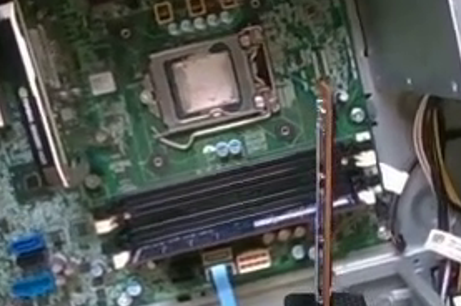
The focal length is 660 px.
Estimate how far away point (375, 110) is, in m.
0.40
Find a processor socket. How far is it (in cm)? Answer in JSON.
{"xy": [208, 83], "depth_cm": 37.1}
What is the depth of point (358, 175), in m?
0.37
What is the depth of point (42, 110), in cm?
30.1
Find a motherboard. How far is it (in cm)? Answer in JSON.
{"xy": [120, 67], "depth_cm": 37.2}
